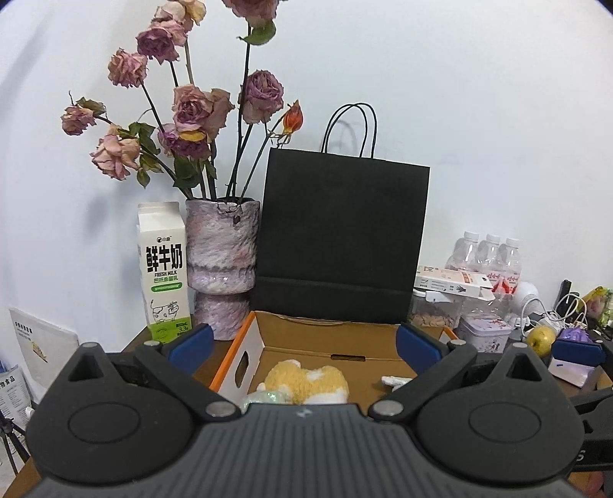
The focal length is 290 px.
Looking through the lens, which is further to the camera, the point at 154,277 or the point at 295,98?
the point at 295,98

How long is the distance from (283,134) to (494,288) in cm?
52.2

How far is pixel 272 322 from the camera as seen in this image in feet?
1.468

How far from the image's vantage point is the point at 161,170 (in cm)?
37.7

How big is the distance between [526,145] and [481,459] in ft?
2.392

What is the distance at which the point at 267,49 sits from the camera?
1.506 ft

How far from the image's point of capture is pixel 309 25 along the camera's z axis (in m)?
0.444

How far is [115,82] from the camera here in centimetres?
30.3

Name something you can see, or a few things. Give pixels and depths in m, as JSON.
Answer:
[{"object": "box", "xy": [245, 356], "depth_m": 0.367}, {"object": "milk carton", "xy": [165, 272], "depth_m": 0.399}, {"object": "plush toy", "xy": [307, 381], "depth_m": 0.310}]

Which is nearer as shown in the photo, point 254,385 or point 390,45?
point 254,385

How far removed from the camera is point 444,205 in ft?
1.730

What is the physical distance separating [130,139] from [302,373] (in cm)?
37.6

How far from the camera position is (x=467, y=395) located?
0.058 metres

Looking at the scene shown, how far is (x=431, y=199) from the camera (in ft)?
1.723

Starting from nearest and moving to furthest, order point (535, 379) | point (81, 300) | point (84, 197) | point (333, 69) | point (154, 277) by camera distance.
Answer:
point (535, 379), point (154, 277), point (333, 69), point (84, 197), point (81, 300)

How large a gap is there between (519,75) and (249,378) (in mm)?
863

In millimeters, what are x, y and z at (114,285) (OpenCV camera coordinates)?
(-456, 73, 572)

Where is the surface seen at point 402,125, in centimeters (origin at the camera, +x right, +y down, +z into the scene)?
(19.0, -25.2, 49.4)
